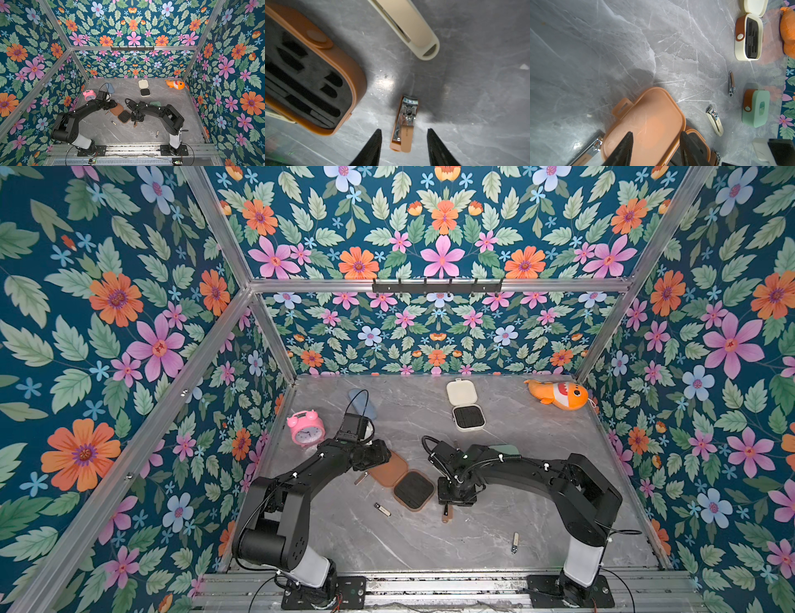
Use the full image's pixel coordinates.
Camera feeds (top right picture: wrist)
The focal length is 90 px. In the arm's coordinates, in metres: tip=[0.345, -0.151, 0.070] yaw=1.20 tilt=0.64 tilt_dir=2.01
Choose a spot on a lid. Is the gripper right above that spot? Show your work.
Lid: pixel (644, 123)
Spot straight below the gripper: (645, 121)
Gap right in the image ≈ -0.001 m
Gap up in the image ≈ -0.004 m
Image right, in the arm's axes = (cos(yaw), sin(yaw)) = (cos(1.20), sin(1.20)) = (0.362, 0.932)
Image up, in the arm's axes = (-sin(yaw), cos(yaw)) = (-0.932, 0.362)
Move = gap right × image right + gap up × image up = -0.001 × (0.362, 0.932) + (-0.004) × (-0.932, 0.362) = (0.003, -0.002) m
New position = tip + move = (0.345, -0.151) + (0.003, -0.002) = (0.348, -0.153) m
Length of the move = √(0.003² + (-0.002)²) = 0.004 m
Lined up (within 0.02 m)? 0.004 < 0.02, so yes
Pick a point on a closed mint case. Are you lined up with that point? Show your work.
Closed mint case: pixel (757, 106)
Spot straight below the gripper: (645, 121)
Gap right in the image ≈ 0.347 m
Gap up in the image ≈ -0.020 m, after correcting for the viewing angle (in raw pixels, the point is above the landing spot)
Image right, in the arm's axes = (cos(yaw), sin(yaw)) = (cos(1.20), sin(1.20)) = (0.362, 0.932)
Image up, in the arm's axes = (-sin(yaw), cos(yaw)) = (-0.932, 0.362)
Move = gap right × image right + gap up × image up = 0.347 × (0.362, 0.932) + (-0.020) × (-0.932, 0.362) = (0.144, 0.316) m
New position = tip + move = (0.345, -0.151) + (0.144, 0.316) = (0.489, 0.165) m
Length of the move = √(0.144² + 0.316²) = 0.347 m
Lined up (within 0.02 m)? 0.347 ≥ 0.02, so no
